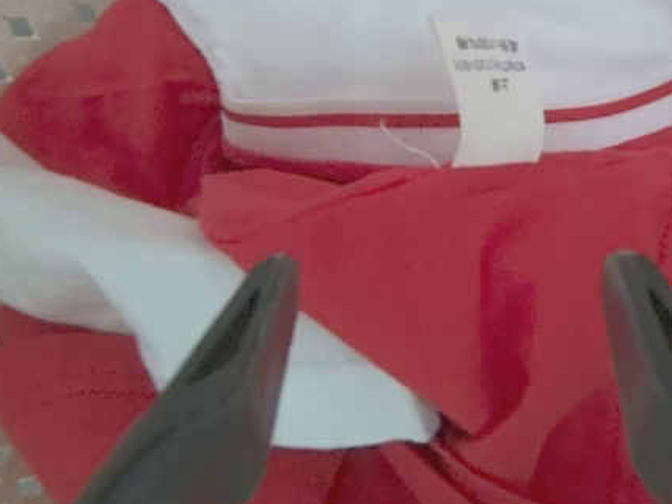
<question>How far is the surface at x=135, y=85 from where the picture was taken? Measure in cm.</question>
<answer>roughly 18.2cm</answer>
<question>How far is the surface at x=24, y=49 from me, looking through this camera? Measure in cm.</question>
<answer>roughly 16.6cm</answer>
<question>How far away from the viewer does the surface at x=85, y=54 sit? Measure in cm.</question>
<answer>roughly 17.8cm</answer>
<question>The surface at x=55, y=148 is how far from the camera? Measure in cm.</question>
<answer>roughly 18.1cm</answer>
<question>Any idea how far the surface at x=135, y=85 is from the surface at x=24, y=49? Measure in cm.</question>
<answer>roughly 2.5cm</answer>
